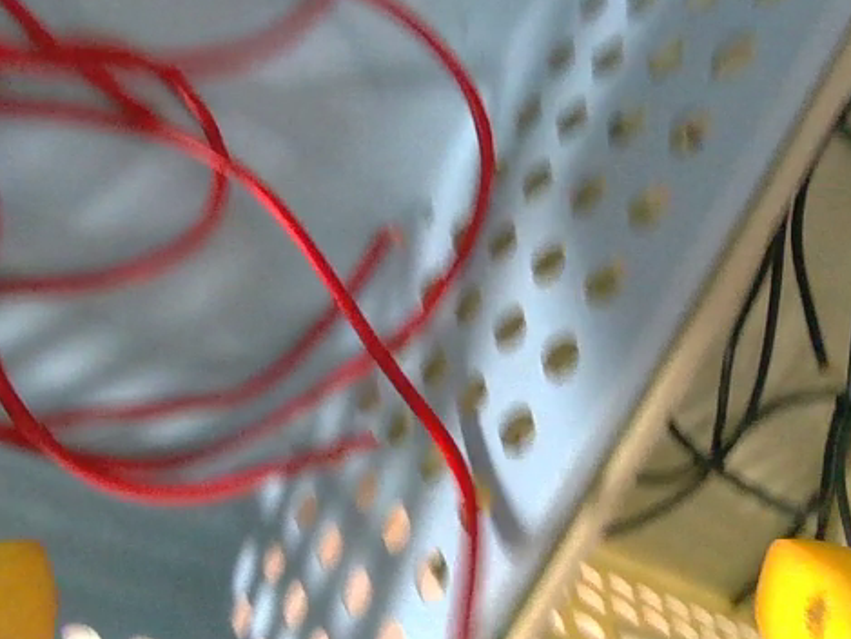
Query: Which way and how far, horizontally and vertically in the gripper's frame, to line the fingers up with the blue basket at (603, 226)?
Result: Right by 3.6 centimeters, up by 2.9 centimeters
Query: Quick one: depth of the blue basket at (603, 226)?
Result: 12.9 centimeters
